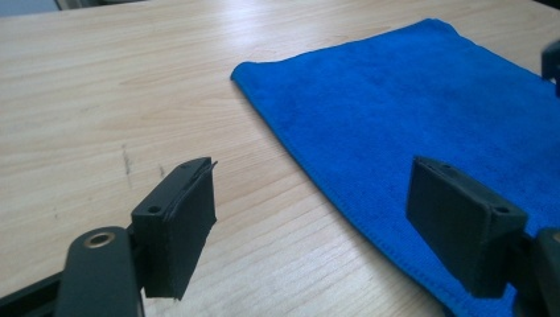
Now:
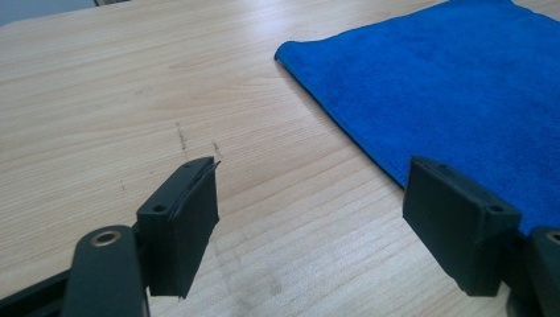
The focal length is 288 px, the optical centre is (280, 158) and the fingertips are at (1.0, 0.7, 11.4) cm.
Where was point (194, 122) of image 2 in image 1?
[142, 144]
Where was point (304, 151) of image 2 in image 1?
[252, 177]
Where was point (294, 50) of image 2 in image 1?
[250, 71]
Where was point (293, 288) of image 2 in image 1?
out of view
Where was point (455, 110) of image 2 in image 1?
[399, 137]
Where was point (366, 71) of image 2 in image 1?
[319, 96]
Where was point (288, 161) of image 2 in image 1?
[235, 188]
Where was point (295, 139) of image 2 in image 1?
[244, 164]
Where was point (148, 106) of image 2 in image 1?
[93, 125]
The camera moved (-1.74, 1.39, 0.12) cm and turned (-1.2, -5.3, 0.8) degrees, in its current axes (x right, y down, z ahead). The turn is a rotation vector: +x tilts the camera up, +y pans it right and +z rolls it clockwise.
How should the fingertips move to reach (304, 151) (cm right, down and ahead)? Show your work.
Same point in image 1: (252, 177)
Lens distortion: small
With the camera's turn undone = (252, 177) rotated by (1.2, 5.3, -0.8) degrees = (279, 171)
Parallax in x = 279 - 304 = -25 px
Pixels from centre = 279 - 280 = -1 px
Depth = (focal length × move right - pixels from centre × move ahead) / parallax = (288 × (-1.74) - (-1) × 0.12) / (-25) = (-501.12 - (-0.12)) / (-25) = -501 / (-25) = 20.0 cm
Right of the camera = (x - centre x) × depth / focal length = (304 - 280) × 20.0 / 288 = 1.7 cm
Down from the camera = (y - centre y) × depth / focal length = (151 - 158) × 20.0 / 288 = -0.5 cm
From the fingertips = (right, down, depth) - fingertips = (1.7, -0.5, 20.0) - (1.0, 0.7, 11.4) = (0.7, -1.2, 8.6) cm
Between the fingers? no
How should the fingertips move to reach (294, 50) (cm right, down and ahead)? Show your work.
Same point in image 1: (250, 71)
Lens distortion: small
With the camera's turn undone = (250, 71) rotated by (1.2, 5.3, -0.8) degrees = (275, 65)
Parallax in x = 275 - 294 = -19 px
Pixels from centre = 275 - 280 = -5 px
Depth = (focal length × move right - pixels from centre × move ahead) / parallax = (288 × (-1.74) - (-5) × 0.12) / (-19) = (-501.12 - (-0.6)) / (-19) = -500.52 / (-19) = 26.3 cm
Right of the camera = (x - centre x) × depth / focal length = (294 - 280) × 26.3 / 288 = 1.3 cm
Down from the camera = (y - centre y) × depth / focal length = (50 - 158) × 26.3 / 288 = -9.9 cm
From the fingertips = (right, down, depth) - fingertips = (1.3, -9.9, 26.3) - (1.0, 0.7, 11.4) = (0.3, -10.6, 14.9) cm
Between the fingers? no
